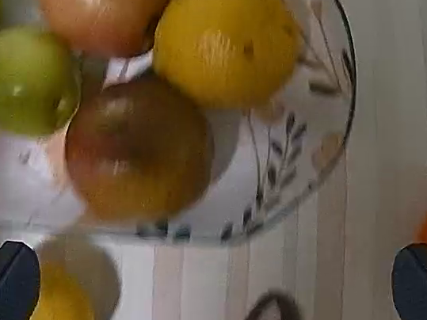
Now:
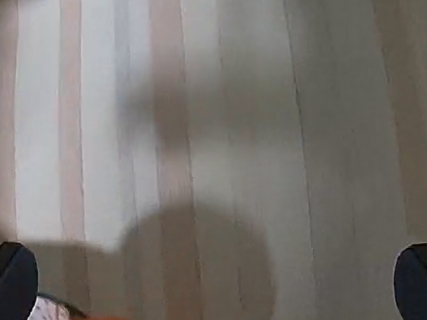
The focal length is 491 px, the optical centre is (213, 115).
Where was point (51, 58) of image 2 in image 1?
out of view
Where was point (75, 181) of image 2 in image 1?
out of view
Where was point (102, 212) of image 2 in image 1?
out of view
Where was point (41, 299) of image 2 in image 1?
out of view
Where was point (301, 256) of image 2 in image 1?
out of view
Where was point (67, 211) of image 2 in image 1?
out of view
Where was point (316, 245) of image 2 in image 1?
out of view
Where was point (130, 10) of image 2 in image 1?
out of view
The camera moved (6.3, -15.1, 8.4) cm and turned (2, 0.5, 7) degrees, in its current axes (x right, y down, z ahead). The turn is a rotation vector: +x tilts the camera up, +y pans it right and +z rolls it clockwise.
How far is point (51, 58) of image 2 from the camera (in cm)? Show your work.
Same point in image 1: out of view, so can't triangulate
Depth: about 21.3 cm
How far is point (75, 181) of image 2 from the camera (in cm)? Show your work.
Same point in image 1: out of view, so can't triangulate
Depth: about 20.0 cm
